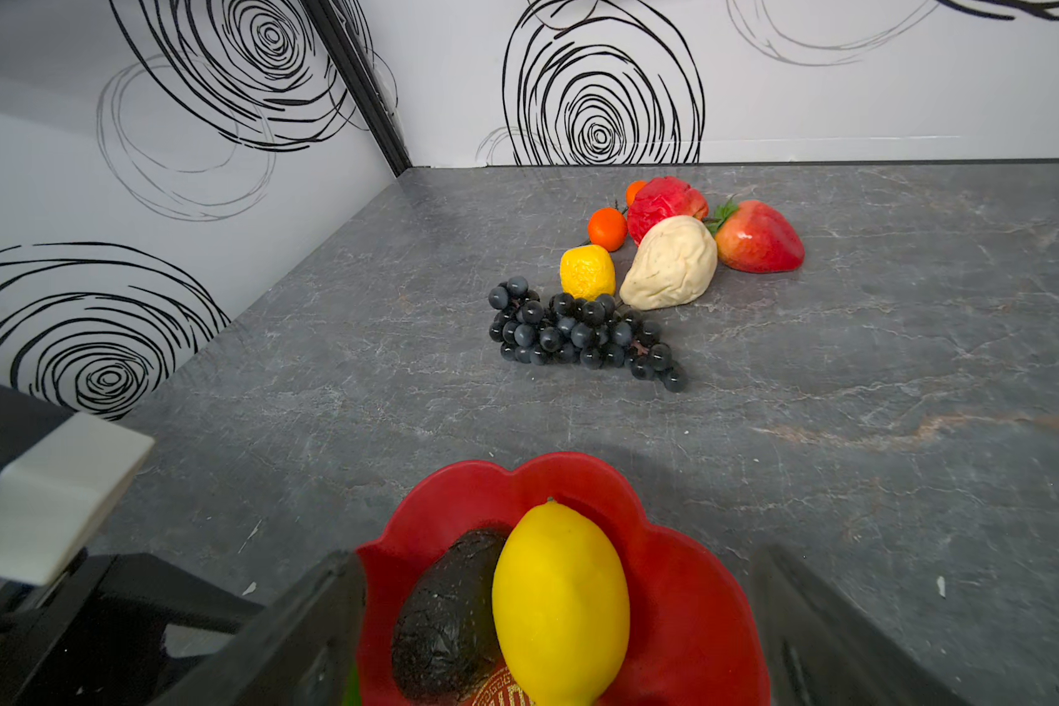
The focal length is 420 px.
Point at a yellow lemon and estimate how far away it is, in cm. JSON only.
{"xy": [562, 605], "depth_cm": 19.2}
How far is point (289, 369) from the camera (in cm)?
48.3
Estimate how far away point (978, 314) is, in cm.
29.9
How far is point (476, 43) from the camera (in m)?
0.630
